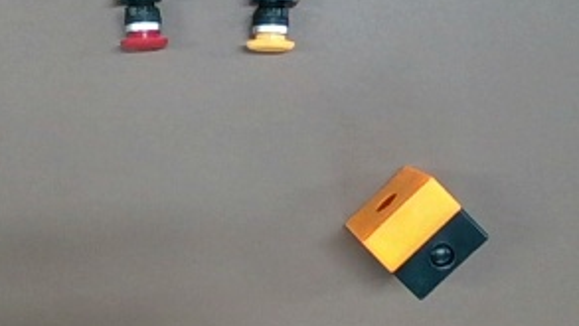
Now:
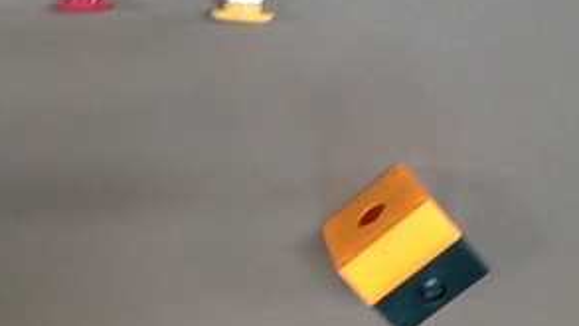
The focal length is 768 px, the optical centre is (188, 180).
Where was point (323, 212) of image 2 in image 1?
[345, 211]
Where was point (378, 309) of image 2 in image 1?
[397, 276]
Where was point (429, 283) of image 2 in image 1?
[439, 251]
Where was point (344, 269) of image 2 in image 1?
[367, 241]
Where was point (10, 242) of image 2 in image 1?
[82, 247]
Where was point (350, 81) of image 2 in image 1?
[360, 98]
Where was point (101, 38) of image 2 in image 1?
[158, 71]
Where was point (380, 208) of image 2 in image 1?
[393, 196]
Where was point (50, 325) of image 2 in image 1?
[115, 323]
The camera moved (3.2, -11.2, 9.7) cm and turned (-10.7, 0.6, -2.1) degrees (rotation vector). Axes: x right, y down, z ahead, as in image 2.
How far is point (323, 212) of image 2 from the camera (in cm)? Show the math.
Match in image 1: (345, 211)
Lens distortion: small
Corrected for the turn = (345, 211) rotated by (10.7, -0.6, 2.1) degrees = (339, 73)
Parallax in y = 73 - 212 = -139 px
Pixels from centre = 73 - 180 = -107 px
Depth = (focal length * move down - pixels from centre * move ahead) / parallax = (768 * (-11.2) - (-107) * 9.7) / (-139) = (-8601.6 - (-1037.9)) / (-139) = -7563.7 / (-139) = 54.4 cm
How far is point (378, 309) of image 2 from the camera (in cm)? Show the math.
Match in image 1: (397, 276)
Lens distortion: small
Corrected for the turn = (397, 276) rotated by (10.7, -0.6, 2.1) degrees = (386, 139)
Parallax in y = 139 - 309 = -170 px
Pixels from centre = 139 - 180 = -41 px
Depth = (focal length * move down - pixels from centre * move ahead) / parallax = (768 * (-11.2) - (-41) * 9.7) / (-170) = (-8601.6 - (-397.7)) / (-170) = -8203.9 / (-170) = 48.3 cm
